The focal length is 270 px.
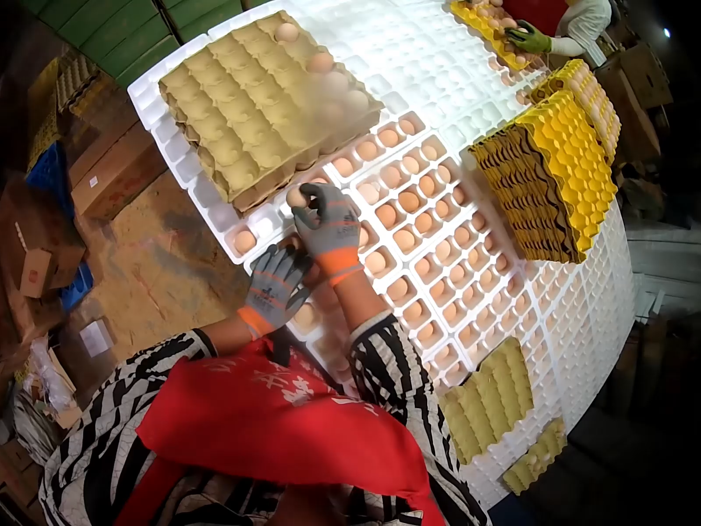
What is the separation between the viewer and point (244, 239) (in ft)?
1.554

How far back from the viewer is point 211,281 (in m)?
1.232

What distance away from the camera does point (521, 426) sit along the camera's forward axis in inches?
24.38

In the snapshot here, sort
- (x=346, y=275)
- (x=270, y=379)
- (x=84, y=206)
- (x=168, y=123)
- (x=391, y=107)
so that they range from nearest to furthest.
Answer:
1. (x=270, y=379)
2. (x=346, y=275)
3. (x=168, y=123)
4. (x=391, y=107)
5. (x=84, y=206)

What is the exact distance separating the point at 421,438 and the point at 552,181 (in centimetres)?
43.9

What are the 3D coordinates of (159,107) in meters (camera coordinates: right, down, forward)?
(-0.414, -0.347, 0.408)

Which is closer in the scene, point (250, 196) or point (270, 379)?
point (270, 379)

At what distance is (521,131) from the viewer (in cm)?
34.7

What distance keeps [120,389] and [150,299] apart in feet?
4.155

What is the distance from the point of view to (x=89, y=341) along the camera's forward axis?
99.4cm

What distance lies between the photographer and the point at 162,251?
3.793 feet

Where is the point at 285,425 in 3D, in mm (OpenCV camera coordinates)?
(-56, 149, 209)

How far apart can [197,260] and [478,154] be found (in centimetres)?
127.7

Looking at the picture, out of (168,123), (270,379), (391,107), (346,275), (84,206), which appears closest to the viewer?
(270,379)

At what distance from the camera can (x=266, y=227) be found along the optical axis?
1.678ft

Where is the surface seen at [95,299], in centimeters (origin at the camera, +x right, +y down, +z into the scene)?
(-153.9, 24.2, 107.0)

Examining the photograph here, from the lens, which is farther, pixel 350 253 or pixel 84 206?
pixel 84 206

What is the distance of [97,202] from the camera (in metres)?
0.844

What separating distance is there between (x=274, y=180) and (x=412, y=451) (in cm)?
41.1

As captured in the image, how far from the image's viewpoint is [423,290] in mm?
511

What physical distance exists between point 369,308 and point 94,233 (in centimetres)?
170.1

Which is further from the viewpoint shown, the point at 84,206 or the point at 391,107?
the point at 84,206

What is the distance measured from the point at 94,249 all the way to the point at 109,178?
0.545 m
